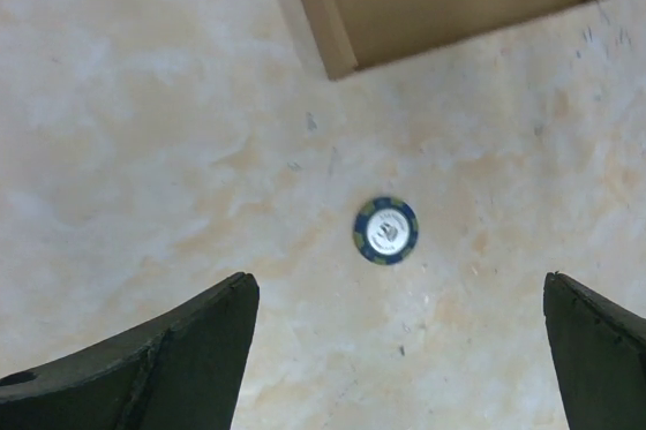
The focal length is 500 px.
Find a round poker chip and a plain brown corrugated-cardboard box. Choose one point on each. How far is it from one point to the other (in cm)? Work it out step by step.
Round poker chip: at (385, 225), depth ≈ 29.2 cm
Plain brown corrugated-cardboard box: at (399, 0), depth ≈ 28.6 cm
Difference across the image ≈ 13.0 cm
Depth difference = 29.2 − 28.6 = 0.6 cm
Total distance = √(difference across the image² + depth difference²) = √(13.0² + 0.6²) = 13.0 cm
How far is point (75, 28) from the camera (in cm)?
22.3
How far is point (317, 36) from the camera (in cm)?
26.3
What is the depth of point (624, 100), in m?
0.36
